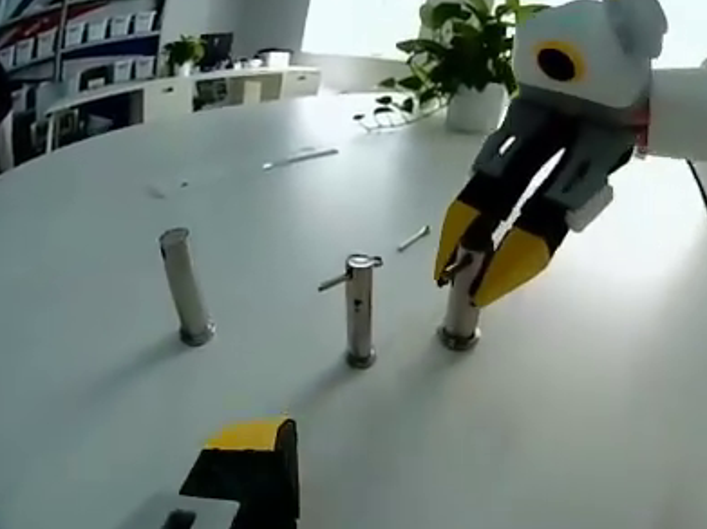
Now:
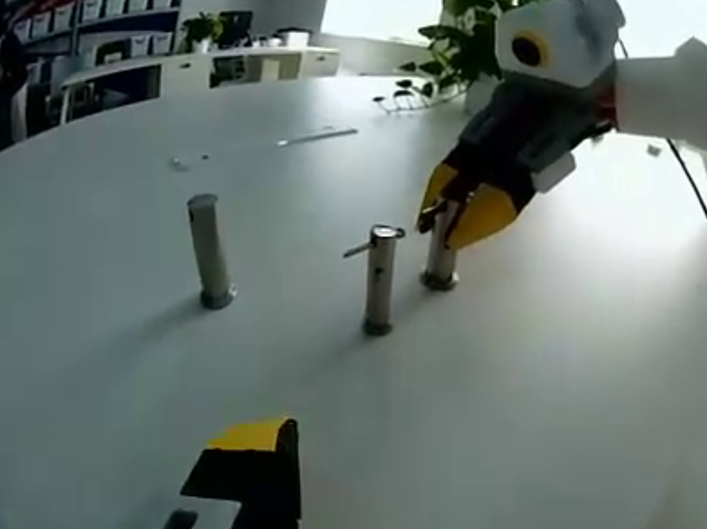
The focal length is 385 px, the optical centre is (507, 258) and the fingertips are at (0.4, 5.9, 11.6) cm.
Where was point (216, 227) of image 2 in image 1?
[189, 262]
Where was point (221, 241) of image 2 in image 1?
[195, 276]
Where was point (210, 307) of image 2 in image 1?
[190, 344]
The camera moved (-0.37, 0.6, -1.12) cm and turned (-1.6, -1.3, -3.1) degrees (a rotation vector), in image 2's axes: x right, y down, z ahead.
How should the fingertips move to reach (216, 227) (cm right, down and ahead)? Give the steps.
In image 1: (189, 262)
Lens distortion: too large to triangulate
Depth by eye ≈ 16.4 cm
Right of the camera ≈ -15.8 cm
Down from the camera ≈ -1.7 cm
From the fingertips = (right, down, depth) − fingertips = (-15.8, -1.7, 16.4) − (0.4, 5.9, 11.6) = (-16.2, -7.6, 4.8) cm
Between the fingers? no
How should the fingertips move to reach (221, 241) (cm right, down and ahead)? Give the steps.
In image 1: (195, 276)
Lens distortion: too large to triangulate
Depth by eye ≈ 17.2 cm
Right of the camera ≈ -16.1 cm
Down from the camera ≈ -1.0 cm
From the fingertips = (right, down, depth) − fingertips = (-16.1, -1.0, 17.2) − (0.4, 5.9, 11.6) = (-16.5, -6.9, 5.6) cm
Between the fingers? no
